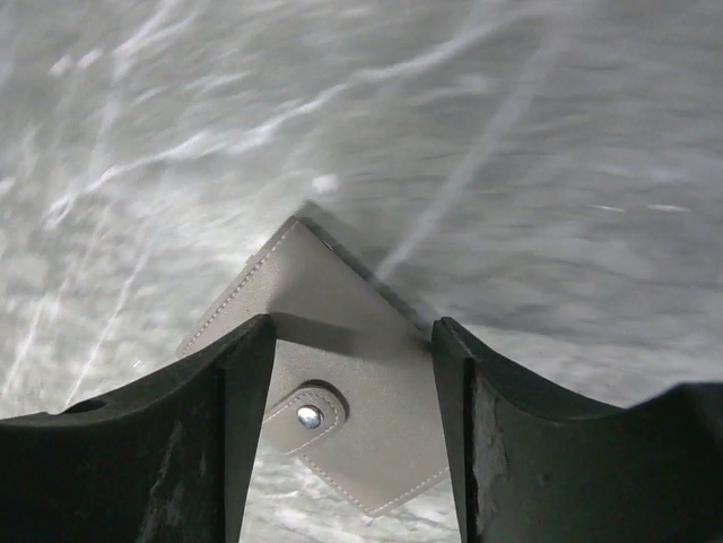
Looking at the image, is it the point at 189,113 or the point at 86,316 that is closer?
the point at 189,113

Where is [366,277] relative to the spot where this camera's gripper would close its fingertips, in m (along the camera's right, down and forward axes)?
(0.002, -0.014, 0.007)

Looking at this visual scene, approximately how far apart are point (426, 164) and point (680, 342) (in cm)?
10.4

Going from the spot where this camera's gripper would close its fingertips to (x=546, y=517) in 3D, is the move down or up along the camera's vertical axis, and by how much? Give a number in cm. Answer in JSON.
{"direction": "down", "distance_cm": 1.8}

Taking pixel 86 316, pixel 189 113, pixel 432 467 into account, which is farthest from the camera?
pixel 86 316

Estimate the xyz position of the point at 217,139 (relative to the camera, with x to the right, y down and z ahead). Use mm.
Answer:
(-50, -42, 144)

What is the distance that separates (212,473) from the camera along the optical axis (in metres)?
0.090

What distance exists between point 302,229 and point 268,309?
1.22 inches

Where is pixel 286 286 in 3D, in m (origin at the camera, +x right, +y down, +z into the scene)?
(-0.028, 0.006, 0.151)

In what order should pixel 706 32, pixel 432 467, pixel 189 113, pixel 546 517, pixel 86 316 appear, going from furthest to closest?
pixel 86 316
pixel 432 467
pixel 189 113
pixel 706 32
pixel 546 517

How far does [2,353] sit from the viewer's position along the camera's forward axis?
208 millimetres

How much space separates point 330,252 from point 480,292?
5.3 cm

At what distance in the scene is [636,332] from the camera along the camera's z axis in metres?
0.148

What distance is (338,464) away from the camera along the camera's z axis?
0.560ft

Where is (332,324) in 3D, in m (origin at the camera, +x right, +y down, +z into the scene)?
(-0.013, 0.019, 0.153)

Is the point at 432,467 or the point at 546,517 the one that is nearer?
the point at 546,517

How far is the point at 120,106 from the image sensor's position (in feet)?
0.476

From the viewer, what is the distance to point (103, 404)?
0.074 m

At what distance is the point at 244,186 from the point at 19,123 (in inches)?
3.30

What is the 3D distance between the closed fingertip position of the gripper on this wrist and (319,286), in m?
0.018

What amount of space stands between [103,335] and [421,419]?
140 millimetres

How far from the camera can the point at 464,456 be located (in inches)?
3.88

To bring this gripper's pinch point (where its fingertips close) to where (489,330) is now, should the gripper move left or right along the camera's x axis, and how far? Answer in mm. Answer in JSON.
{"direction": "right", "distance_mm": 46}

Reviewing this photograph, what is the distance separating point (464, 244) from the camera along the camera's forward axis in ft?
0.477

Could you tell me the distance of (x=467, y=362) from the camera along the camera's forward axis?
9.8 cm

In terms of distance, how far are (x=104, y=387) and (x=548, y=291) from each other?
198 mm
